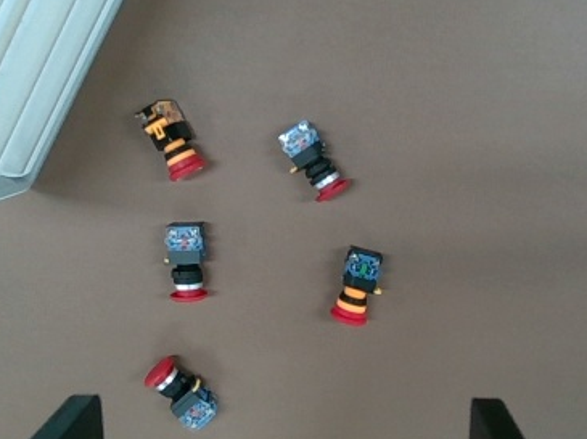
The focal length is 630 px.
<question>In this picture, how far from the camera is the point at (111, 89)? Give it in m.</question>
<answer>0.624</answer>
<question>Give the depth of the point at (262, 420) relative to the camera. Give it in m.</question>
<answer>0.687</answer>
<question>Depth of the point at (425, 190) from the viewer? Give it in m.</question>
<answer>0.633</answer>
